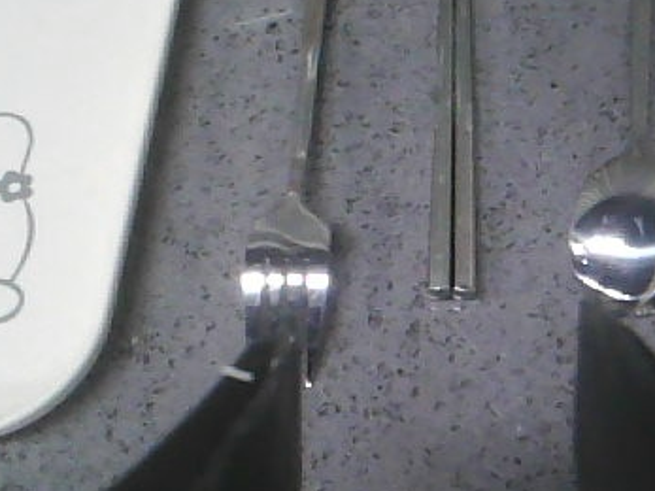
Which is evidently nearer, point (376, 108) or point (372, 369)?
point (372, 369)

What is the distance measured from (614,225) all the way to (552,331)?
0.124ft

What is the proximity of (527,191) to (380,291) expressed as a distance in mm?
55

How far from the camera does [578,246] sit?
10.66 inches

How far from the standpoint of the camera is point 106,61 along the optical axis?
31.6 cm

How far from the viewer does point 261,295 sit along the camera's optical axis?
0.267 meters

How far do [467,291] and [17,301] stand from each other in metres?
0.128

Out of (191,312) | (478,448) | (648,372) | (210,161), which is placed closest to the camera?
(648,372)

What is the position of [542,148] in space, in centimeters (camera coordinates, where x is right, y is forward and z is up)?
(6.8, 28.8, 3.0)

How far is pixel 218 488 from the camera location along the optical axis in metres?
0.083

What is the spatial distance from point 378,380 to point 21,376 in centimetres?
9.7

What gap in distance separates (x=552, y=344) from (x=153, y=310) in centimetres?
11.4

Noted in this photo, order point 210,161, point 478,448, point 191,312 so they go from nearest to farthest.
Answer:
point 478,448 → point 191,312 → point 210,161

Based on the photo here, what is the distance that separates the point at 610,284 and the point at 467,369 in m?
0.049

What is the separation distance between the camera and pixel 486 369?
0.259m

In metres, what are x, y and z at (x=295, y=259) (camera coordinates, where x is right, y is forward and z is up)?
(-0.009, 0.270, -0.004)

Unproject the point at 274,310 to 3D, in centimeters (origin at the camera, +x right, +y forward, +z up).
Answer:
(-1.4, 26.5, -1.8)

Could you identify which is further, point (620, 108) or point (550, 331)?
point (620, 108)

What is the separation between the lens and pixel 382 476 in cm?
25.0

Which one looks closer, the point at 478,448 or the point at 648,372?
the point at 648,372

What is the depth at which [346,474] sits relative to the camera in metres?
0.251

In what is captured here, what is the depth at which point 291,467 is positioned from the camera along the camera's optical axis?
11.1 cm

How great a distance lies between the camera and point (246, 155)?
0.975 feet
